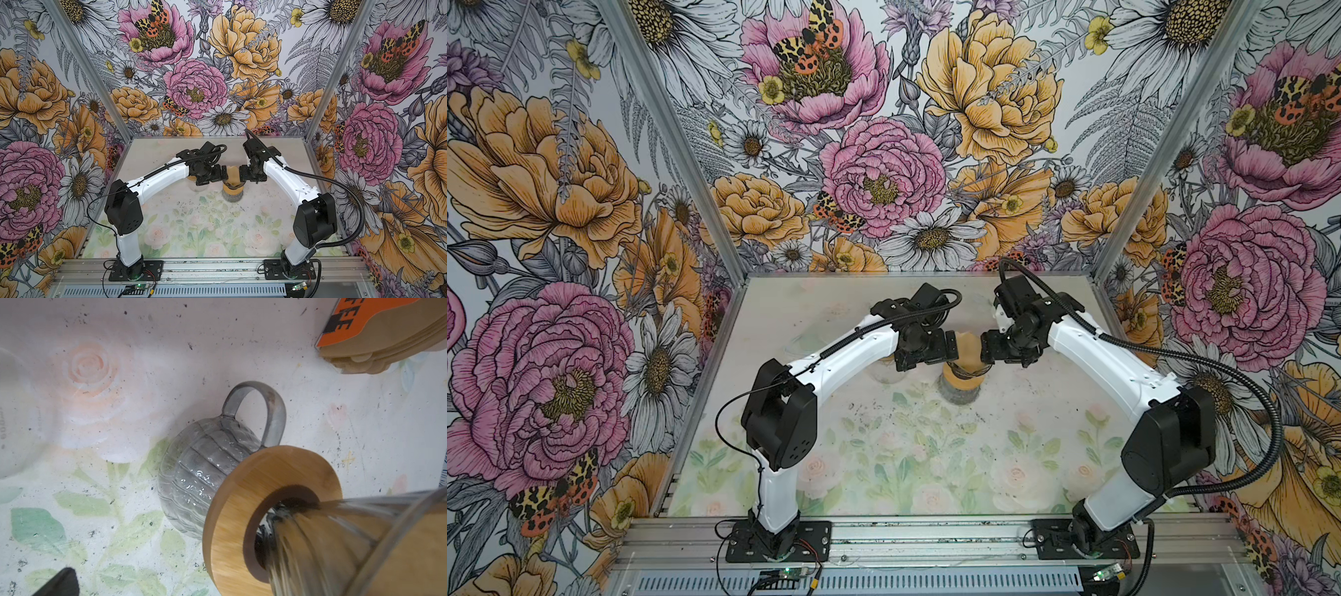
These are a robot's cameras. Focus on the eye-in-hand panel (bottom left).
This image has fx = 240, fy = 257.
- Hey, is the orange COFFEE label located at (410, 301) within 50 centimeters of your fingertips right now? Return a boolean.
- True
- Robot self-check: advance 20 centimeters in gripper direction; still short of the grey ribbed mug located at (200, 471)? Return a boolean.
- False
